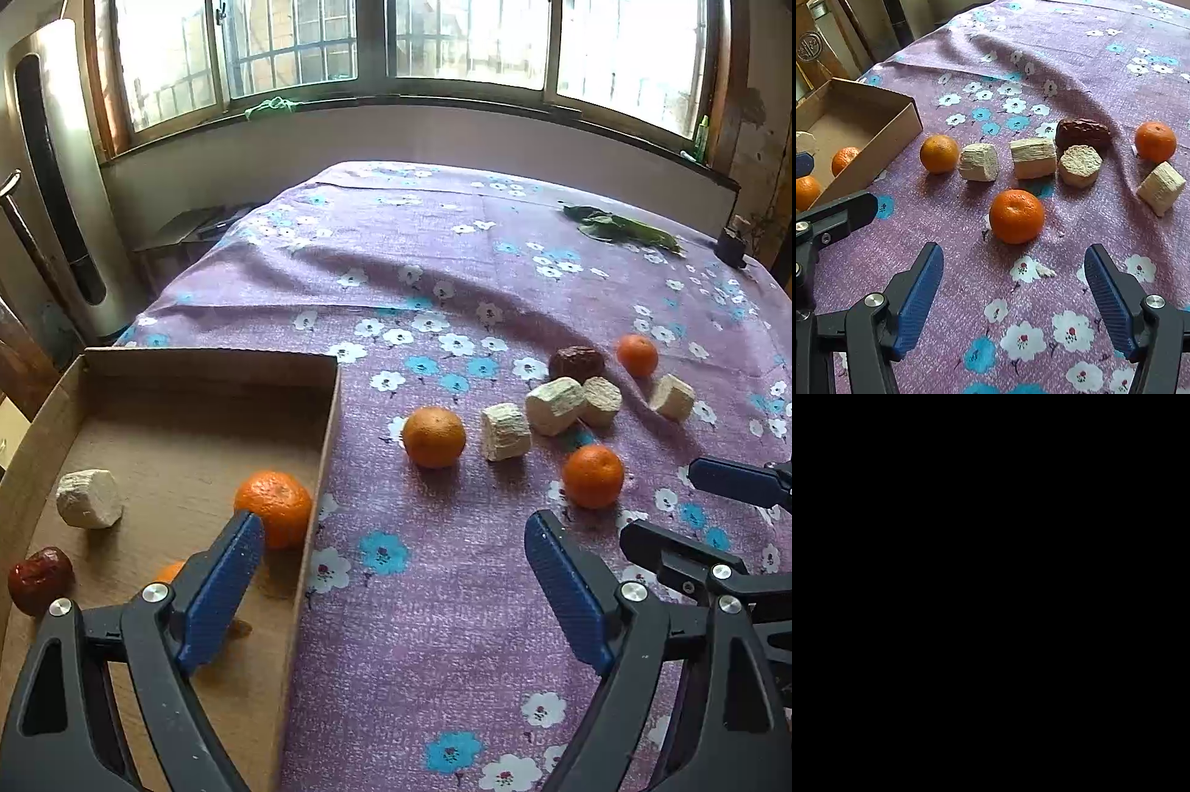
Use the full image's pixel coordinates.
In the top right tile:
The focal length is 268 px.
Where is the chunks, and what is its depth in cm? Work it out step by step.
Pixel: (1032, 157)
Edge pixels: (1012, 160), (1056, 154)
Span in pixels = sqrt((1056 - 1012)^2 + (160 - 154)^2) = 44 px
Physical span ≈ 3.1 cm
Distance = focal length * physical span / span in pixels = 268 * 3.1 / 44 = 18.9 cm
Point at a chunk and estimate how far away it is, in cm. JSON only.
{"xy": [800, 142], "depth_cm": 23.5}
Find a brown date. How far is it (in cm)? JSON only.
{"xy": [1082, 133], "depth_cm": 19.5}
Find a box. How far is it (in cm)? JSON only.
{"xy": [894, 133], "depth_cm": 23.1}
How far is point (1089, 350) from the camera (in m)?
0.122
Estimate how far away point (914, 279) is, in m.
0.085
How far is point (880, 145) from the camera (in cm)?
21.9
